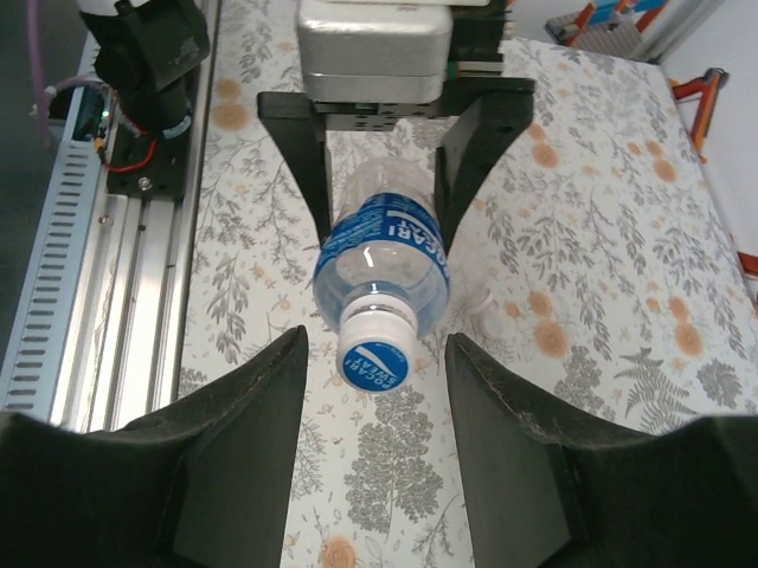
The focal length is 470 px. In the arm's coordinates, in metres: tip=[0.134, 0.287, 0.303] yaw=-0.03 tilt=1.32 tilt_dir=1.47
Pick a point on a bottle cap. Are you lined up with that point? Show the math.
Bottle cap: pixel (373, 350)
Where the gripper would land if lowered vertically: (362, 358)
Error right in the picture ≈ 0.004 m
Error up in the picture ≈ 0.002 m
Picture right, in the arm's axes = (cos(yaw), sin(yaw)) = (cos(-0.03), sin(-0.03)) = (1.000, -0.030)
Picture up, in the arm's axes = (-sin(yaw), cos(yaw)) = (0.030, 1.000)
Move = error right · picture right + error up · picture up = 0.004 · (1.000, -0.030) + 0.002 · (0.030, 1.000) = (0.004, 0.002) m
Goal = tip + move = (0.134, 0.287) + (0.004, 0.002) = (0.138, 0.289) m
Distance to move = √(0.004² + 0.002²) = 0.004 m
Lined up (within 0.02 m)? 0.004 < 0.02, so yes
